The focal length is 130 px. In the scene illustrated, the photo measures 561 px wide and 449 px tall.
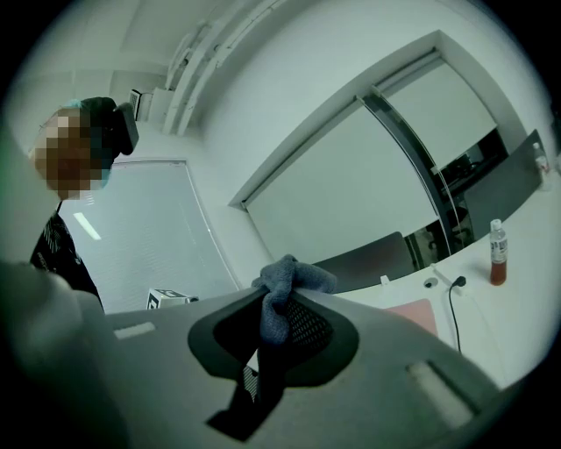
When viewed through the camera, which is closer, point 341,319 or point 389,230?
point 341,319

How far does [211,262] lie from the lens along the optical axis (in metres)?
0.90

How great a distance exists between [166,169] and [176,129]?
0.55 metres

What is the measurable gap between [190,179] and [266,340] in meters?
1.28

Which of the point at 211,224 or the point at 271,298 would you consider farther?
the point at 211,224

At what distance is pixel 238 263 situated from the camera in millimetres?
984

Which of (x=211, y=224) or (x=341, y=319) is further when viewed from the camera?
(x=211, y=224)

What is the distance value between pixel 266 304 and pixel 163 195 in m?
1.16

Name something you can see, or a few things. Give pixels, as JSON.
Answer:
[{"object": "cloth", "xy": [285, 283]}]

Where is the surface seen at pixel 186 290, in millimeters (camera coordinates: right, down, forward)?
(-630, 450, 712)

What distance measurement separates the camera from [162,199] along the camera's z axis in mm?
784

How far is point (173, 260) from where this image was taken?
0.72 metres

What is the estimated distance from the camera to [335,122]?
0.62 m

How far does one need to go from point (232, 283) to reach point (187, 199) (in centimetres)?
76.3

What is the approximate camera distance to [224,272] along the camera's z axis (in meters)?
0.94

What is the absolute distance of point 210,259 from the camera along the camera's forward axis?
0.91 m

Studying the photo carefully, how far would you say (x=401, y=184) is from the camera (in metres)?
0.53

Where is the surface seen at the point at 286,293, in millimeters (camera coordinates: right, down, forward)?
(4, 51, 89)
